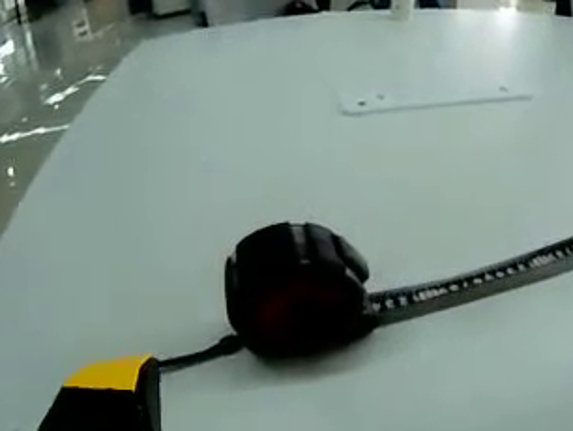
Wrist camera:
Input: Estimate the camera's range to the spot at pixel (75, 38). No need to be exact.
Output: About 4161 millimetres.
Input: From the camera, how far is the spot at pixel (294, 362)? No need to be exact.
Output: Approximately 247 millimetres.
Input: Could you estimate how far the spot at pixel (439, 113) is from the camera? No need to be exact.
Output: I'd estimate 472 millimetres.
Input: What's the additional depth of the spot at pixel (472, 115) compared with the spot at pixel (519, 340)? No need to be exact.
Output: That's about 239 millimetres.
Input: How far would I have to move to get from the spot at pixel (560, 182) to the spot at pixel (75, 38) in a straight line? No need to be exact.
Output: Somewhere around 5325 millimetres.
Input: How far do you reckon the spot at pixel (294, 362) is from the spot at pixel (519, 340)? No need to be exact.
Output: Around 151 millimetres, point to point.
